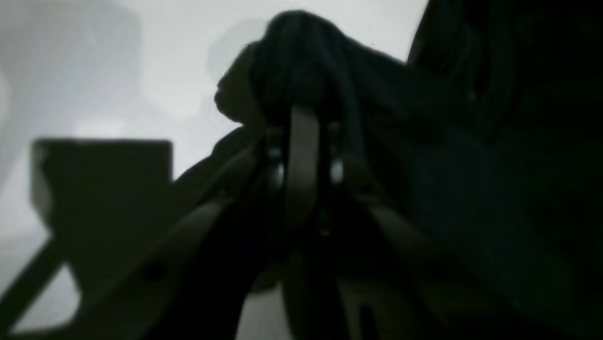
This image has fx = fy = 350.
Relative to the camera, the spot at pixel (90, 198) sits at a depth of 0.115 metres.
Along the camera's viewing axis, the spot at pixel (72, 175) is 0.113 metres out.
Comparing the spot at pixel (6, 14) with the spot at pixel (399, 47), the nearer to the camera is the spot at pixel (6, 14).
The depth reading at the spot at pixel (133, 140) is 0.120 metres.
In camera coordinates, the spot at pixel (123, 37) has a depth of 0.118 metres.
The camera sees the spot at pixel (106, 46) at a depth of 0.116 metres.
